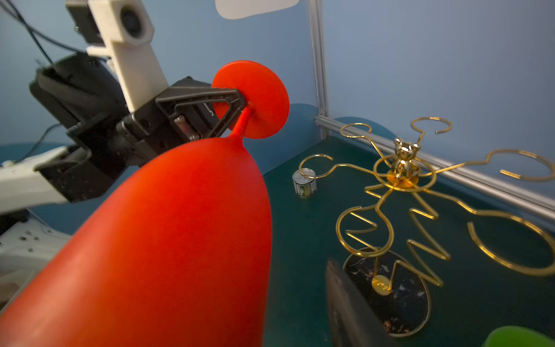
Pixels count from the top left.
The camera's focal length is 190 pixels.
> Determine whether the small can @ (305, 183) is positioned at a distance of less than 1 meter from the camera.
Yes
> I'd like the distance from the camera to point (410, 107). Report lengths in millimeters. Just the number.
580
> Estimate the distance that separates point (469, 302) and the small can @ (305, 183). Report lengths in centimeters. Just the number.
41.5
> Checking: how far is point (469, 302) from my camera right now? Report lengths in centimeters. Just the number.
36.1
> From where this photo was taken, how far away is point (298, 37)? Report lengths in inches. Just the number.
29.0
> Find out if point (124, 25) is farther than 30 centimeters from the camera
No
